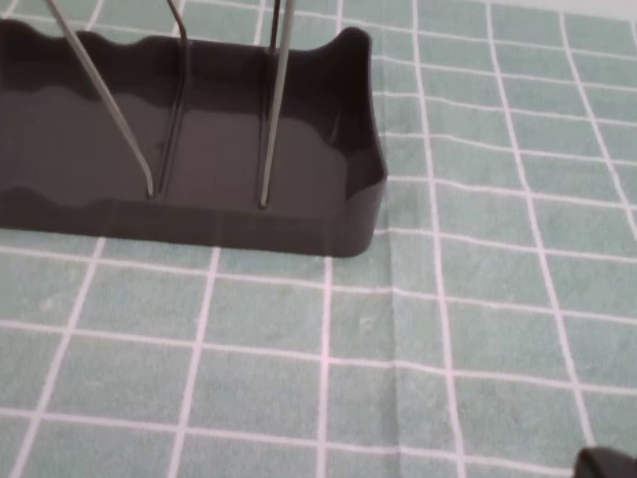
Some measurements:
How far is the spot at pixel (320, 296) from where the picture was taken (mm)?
335 millimeters

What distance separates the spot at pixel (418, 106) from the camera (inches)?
18 inches

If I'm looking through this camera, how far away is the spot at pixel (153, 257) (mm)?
339 millimeters

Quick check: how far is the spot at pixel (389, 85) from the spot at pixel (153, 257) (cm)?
19 centimeters

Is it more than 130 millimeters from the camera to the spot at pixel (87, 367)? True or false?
true

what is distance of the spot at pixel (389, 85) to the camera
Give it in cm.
46 centimeters

